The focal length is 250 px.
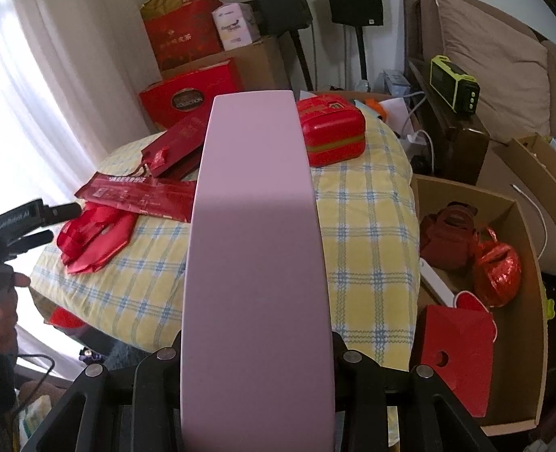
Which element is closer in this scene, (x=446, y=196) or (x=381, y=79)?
(x=446, y=196)

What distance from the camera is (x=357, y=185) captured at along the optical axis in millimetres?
249

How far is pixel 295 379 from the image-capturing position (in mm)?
62

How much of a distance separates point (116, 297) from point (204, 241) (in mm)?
204

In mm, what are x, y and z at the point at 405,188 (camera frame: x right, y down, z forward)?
(141, -42, 246)

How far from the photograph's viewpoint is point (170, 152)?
1.057 ft

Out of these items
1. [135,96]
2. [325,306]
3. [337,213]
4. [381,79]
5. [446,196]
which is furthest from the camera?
[381,79]

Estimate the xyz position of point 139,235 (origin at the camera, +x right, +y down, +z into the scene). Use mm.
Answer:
(-168, 9, 266)

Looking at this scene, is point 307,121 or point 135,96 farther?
point 135,96

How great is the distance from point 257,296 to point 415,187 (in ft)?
1.246

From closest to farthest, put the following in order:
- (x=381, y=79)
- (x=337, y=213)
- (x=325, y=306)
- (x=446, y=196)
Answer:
(x=325, y=306)
(x=337, y=213)
(x=446, y=196)
(x=381, y=79)

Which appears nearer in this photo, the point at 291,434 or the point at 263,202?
the point at 291,434

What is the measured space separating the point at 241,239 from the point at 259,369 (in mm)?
43

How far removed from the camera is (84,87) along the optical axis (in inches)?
15.66

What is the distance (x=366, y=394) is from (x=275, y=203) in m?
0.073

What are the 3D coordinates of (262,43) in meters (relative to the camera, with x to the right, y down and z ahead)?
(-0.034, -0.539, 0.581)

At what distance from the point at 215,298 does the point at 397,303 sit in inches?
5.75

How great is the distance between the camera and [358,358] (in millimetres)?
78

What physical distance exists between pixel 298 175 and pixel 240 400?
8.3 centimetres

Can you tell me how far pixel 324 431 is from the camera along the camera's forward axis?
52 millimetres

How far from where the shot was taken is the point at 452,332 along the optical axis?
193 mm

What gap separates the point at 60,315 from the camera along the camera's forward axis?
35.7 centimetres

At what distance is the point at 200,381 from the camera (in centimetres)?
5.9
